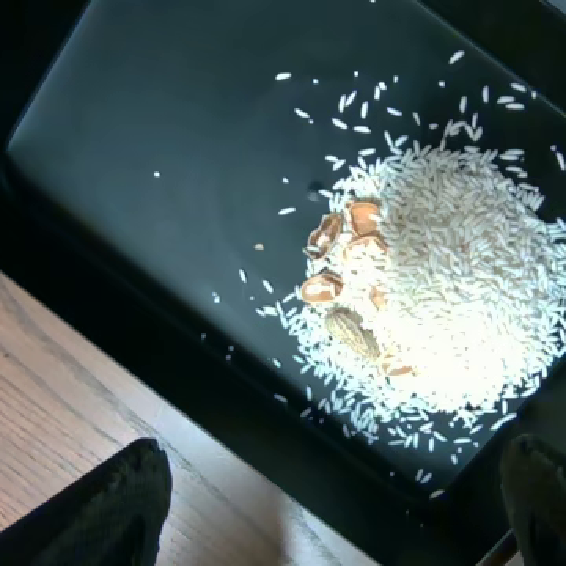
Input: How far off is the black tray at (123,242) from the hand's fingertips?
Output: approximately 168 mm
